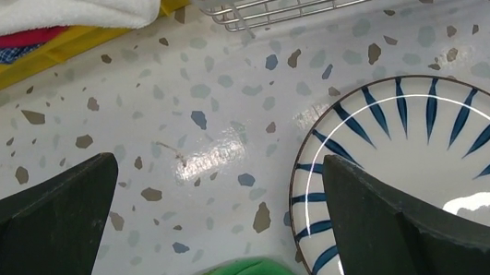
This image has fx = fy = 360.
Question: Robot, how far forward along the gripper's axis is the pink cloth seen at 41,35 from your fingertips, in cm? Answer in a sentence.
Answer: The axial distance from the jaws to the pink cloth seen at 41,35 is 17.0 cm.

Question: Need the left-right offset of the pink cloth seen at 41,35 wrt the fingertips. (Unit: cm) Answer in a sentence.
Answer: The left-right offset of the pink cloth seen at 41,35 with respect to the end effector is 16.3 cm left.

